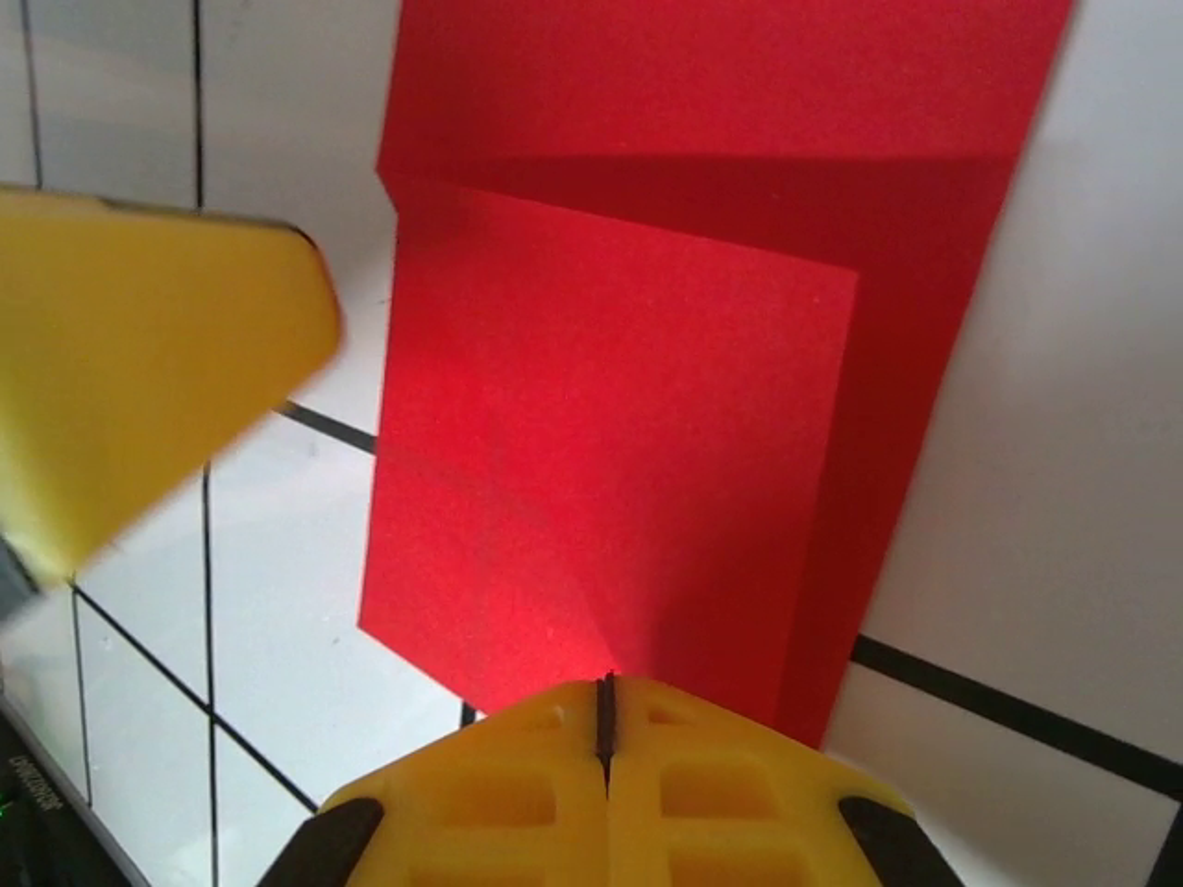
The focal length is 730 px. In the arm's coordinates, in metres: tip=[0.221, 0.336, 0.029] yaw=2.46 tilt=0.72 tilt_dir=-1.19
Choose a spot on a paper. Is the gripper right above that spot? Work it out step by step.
Paper: at (646, 425)
Spot straight below the gripper: (682, 669)
Error right in the picture ≈ -0.006 m
Error up in the picture ≈ 0.035 m
Picture right, in the arm's axes = (cos(yaw), sin(yaw)) = (cos(2.46), sin(2.46)) = (-0.777, 0.630)
Picture up, in the arm's axes = (-sin(yaw), cos(yaw)) = (-0.630, -0.777)
Move = error right × picture right + error up × picture up = -0.006 × (-0.777, 0.630) + 0.035 × (-0.630, -0.777) = (-0.017, -0.031) m
Target = tip + move = (0.221, 0.336) + (-0.017, -0.031) = (0.204, 0.305) m
Length of the move = √((-0.017)² + (-0.031)²) = 0.035 m
Lined up (within 0.02 m)? 0.035 ≥ 0.02, so no
